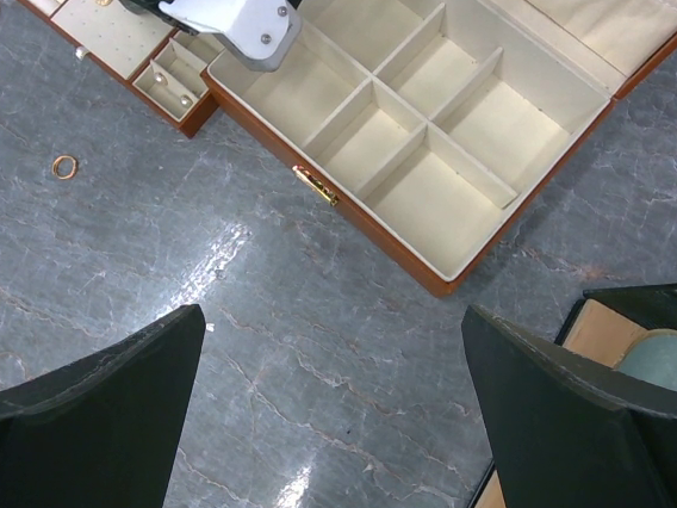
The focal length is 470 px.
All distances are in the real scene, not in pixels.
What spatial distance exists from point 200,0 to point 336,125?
0.127m

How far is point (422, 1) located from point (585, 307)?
0.263 meters

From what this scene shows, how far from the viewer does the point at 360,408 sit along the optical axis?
34.4cm

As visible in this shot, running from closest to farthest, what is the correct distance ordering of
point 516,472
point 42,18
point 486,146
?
1. point 516,472
2. point 486,146
3. point 42,18

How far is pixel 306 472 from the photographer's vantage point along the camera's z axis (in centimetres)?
33.9

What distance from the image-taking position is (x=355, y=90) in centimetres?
34.0

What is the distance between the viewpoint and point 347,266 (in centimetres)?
35.9

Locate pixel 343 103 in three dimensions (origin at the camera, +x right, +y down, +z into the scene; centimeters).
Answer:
(0.4, -11.0, 34.0)

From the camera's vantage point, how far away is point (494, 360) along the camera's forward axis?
0.401 ft

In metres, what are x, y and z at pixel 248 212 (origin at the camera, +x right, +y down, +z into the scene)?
(-0.071, -0.033, 0.369)

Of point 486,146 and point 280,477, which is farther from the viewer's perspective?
point 486,146

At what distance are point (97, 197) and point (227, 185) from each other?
10.8 cm

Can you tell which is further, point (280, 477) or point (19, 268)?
point (19, 268)

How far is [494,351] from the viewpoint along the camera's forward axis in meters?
0.122

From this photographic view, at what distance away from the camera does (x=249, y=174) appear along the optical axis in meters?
0.374

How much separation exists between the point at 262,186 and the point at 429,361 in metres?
0.187

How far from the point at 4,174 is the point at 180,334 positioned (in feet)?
1.173

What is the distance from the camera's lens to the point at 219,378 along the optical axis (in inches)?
13.85

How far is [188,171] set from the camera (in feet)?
1.237

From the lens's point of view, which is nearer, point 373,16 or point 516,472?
point 516,472

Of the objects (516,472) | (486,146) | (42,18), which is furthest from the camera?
(42,18)

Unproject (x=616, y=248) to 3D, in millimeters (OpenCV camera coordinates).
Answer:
(211, -4, 351)

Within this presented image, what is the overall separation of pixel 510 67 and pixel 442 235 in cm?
13.7
